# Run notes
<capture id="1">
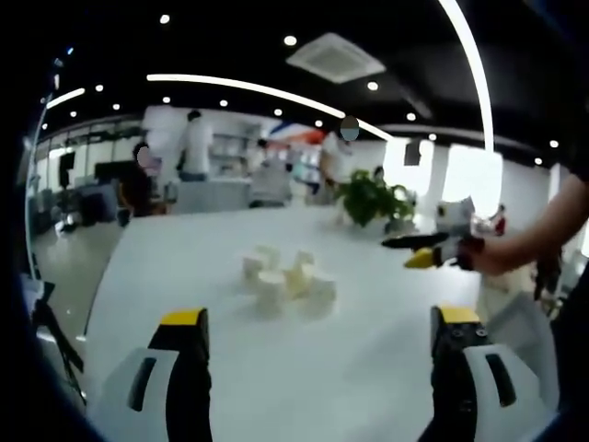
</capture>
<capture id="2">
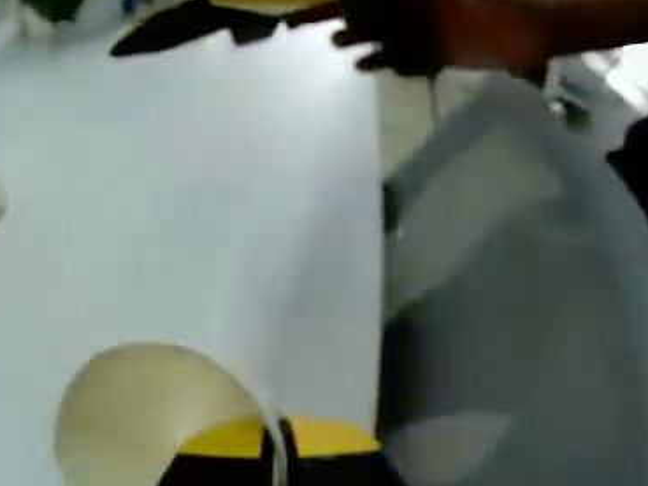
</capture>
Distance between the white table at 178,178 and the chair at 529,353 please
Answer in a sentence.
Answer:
The estimated distance from the chair at 529,353 to the white table at 178,178 is 31.0 cm.
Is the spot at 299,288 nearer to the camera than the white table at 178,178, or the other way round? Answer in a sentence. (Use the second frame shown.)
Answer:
Of the white table at 178,178 and the spot at 299,288, the shallower in depth is the spot at 299,288.
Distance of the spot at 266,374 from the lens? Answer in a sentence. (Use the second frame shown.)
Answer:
The estimated depth of the spot at 266,374 from the camera is 21.4 cm.
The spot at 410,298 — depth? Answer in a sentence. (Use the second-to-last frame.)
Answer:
Judging by eye, the spot at 410,298 is 44.3 cm from the camera.
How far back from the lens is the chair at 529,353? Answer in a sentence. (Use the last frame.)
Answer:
The chair at 529,353 appears at a camera distance of 20.2 cm.
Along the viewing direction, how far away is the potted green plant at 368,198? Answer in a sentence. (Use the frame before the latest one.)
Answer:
The camera depth at the potted green plant at 368,198 is 80.7 cm.
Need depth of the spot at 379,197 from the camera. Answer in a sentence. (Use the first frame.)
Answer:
The spot at 379,197 has a depth from the camera of 80.7 cm.
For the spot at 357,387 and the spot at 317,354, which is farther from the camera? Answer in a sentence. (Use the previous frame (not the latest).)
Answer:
Of the spot at 357,387 and the spot at 317,354, the one sitting further away is the spot at 317,354.
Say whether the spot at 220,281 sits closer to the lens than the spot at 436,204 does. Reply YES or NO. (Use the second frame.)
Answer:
YES
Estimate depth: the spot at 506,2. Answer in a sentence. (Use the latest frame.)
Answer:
The spot at 506,2 has a depth from the camera of 16.1 cm.
